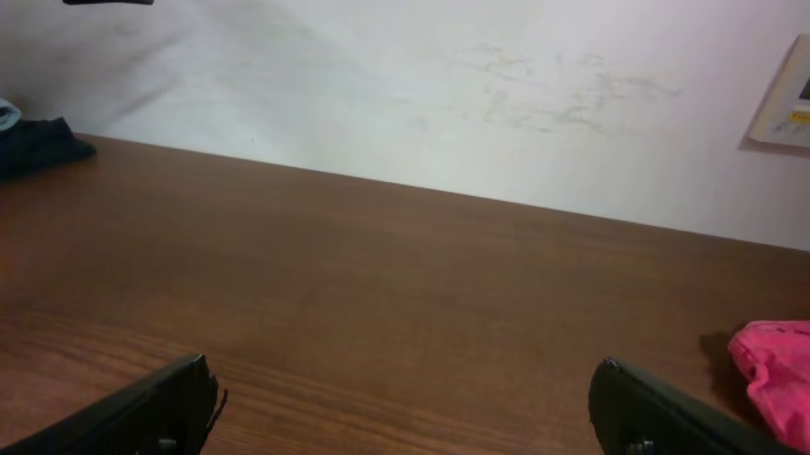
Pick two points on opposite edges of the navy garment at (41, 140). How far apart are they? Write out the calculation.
Real span ~ 6.5 cm
Opposite edges: (36, 121), (48, 166)
Span in pixels = sqrt((48 - 36)**2 + (166 - 121)**2) = 47 px
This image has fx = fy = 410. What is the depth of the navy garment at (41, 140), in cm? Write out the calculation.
Depth = focal length * real span / span in pixels = 410 * 6.5 / 47 = 56.7 cm
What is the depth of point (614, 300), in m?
0.425
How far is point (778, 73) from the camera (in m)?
0.479
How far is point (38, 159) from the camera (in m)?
0.555
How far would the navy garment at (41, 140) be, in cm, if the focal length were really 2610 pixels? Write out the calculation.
Depth = focal length * real span / span in pixels = 2610 * 6.5 / 47 = 361.0 cm
